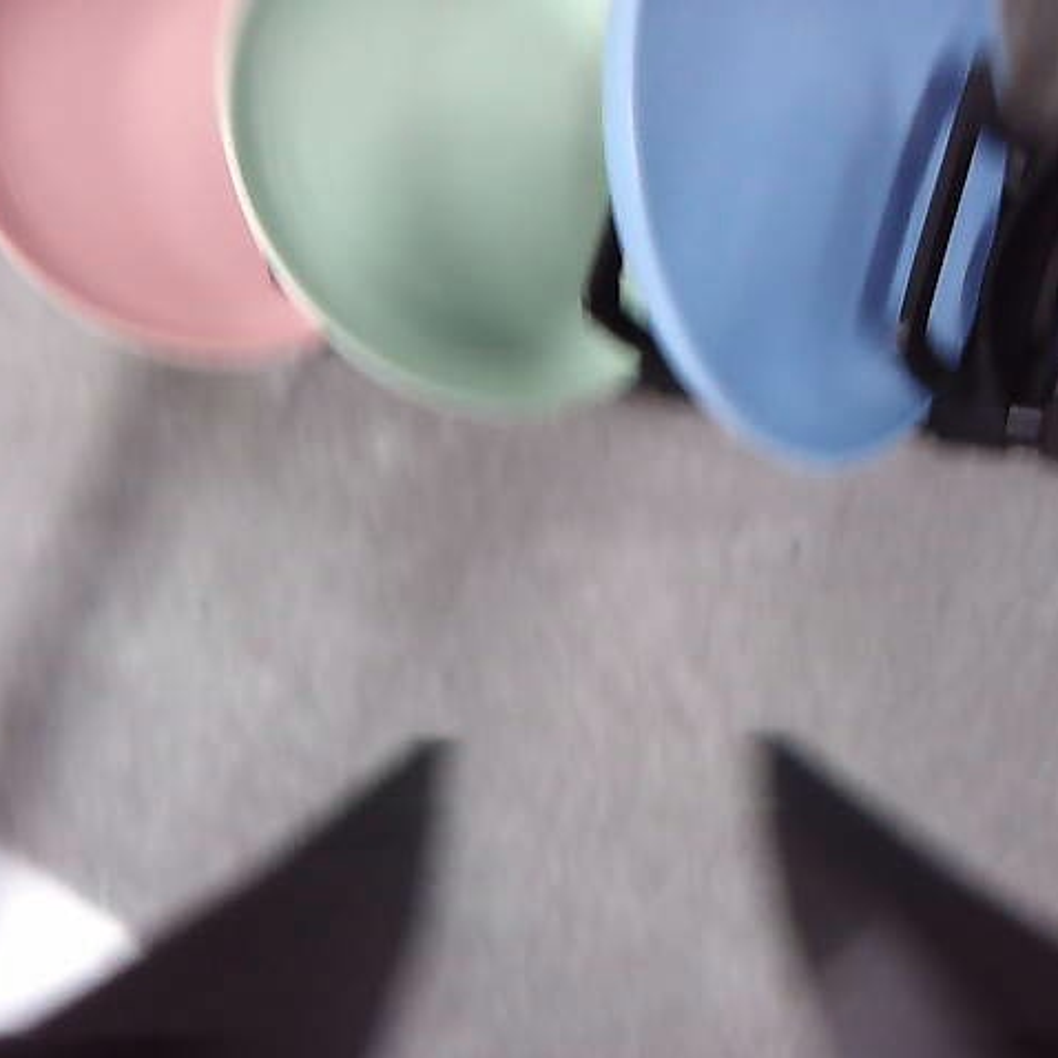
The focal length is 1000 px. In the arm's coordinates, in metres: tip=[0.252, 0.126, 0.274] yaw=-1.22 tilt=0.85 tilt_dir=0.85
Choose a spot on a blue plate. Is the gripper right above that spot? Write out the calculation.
Blue plate: pixel (789, 213)
Where the gripper would land: (958, 852)
Offset right in the image: about -0.011 m
Offset up in the image: about 0.184 m
Image right, in the arm's axes = (cos(yaw), sin(yaw)) = (cos(-1.22), sin(-1.22)) = (0.344, -0.939)
Image up, in the arm's axes = (-sin(yaw), cos(yaw)) = (0.939, 0.344)
Move = offset right * image right + offset up * image up = -0.011 * (0.344, -0.939) + 0.184 * (0.939, 0.344) = (0.169, 0.074) m
Target = tip + move = (0.252, 0.126) + (0.169, 0.074) = (0.421, 0.200) m
Distance to move = sqrt(0.169^2 + 0.074^2) = 0.184 m
Lined up (within 0.02 m)? 0.184 >= 0.02, so no
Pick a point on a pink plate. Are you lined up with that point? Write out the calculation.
Pink plate: pixel (83, 189)
Where the gripper would land: (958, 852)
Offset right in the image: about -0.320 m
Offset up in the image: about 0.280 m
Image right, in the arm's axes = (cos(yaw), sin(yaw)) = (cos(-1.22), sin(-1.22)) = (0.344, -0.939)
Image up, in the arm's axes = (-sin(yaw), cos(yaw)) = (0.939, 0.344)
Move = offset right * image right + offset up * image up = -0.320 * (0.344, -0.939) + 0.280 * (0.939, 0.344) = (0.153, 0.397) m
Target = tip + move = (0.252, 0.126) + (0.153, 0.397) = (0.405, 0.523) m
Distance to move = sqrt(0.153^2 + 0.397^2) = 0.425 m
Lined up (within 0.02 m)? 0.425 >= 0.02, so no
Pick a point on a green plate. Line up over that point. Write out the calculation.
Green plate: pixel (421, 200)
Where the gripper would land: (958, 852)
Offset right in the image: about -0.150 m
Offset up in the image: about 0.233 m
Image right, in the arm's axes = (cos(yaw), sin(yaw)) = (cos(-1.22), sin(-1.22)) = (0.344, -0.939)
Image up, in the arm's axes = (-sin(yaw), cos(yaw)) = (0.939, 0.344)
Move = offset right * image right + offset up * image up = -0.150 * (0.344, -0.939) + 0.233 * (0.939, 0.344) = (0.167, 0.221) m
Target = tip + move = (0.252, 0.126) + (0.167, 0.221) = (0.419, 0.347) m
Distance to move = sqrt(0.167^2 + 0.221^2) = 0.277 m
Lined up before the move (within 0.02 m)? 0.277 >= 0.02, so no
